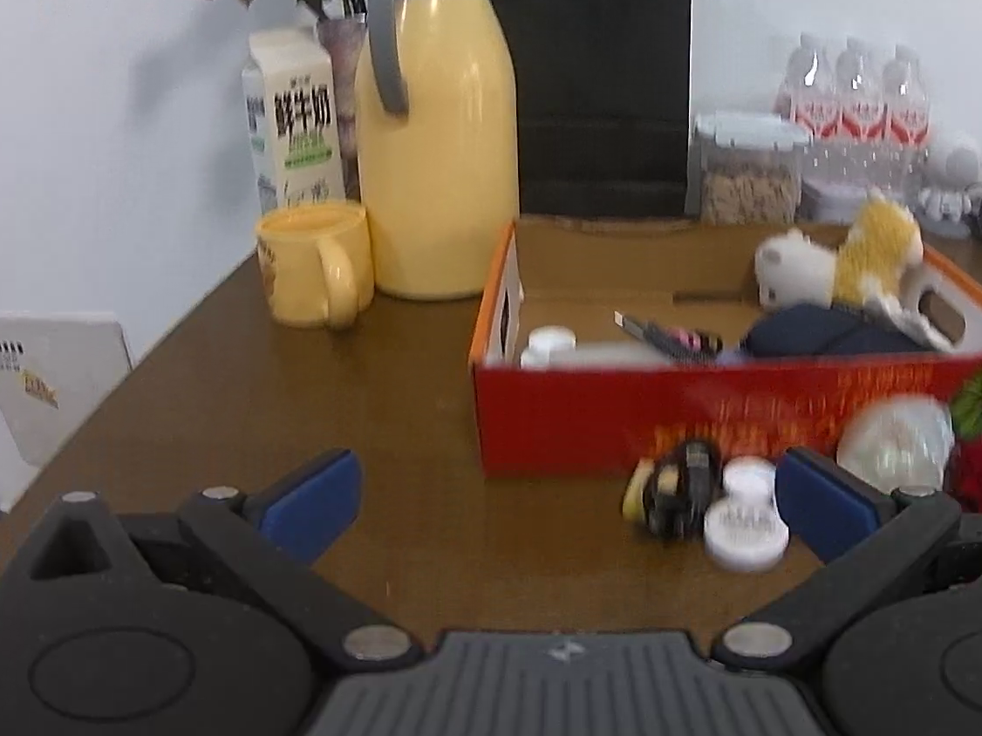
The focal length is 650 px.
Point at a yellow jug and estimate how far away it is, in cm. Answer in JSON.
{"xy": [435, 81], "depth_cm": 47.9}
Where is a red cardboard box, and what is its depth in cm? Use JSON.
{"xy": [571, 274], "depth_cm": 53.0}
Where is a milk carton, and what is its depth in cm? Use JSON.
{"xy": [295, 144], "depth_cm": 57.1}
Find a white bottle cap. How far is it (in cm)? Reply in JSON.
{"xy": [746, 538], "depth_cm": 27.8}
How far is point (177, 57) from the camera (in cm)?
69.7
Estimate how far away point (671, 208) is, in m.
0.662
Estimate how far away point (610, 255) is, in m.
0.524
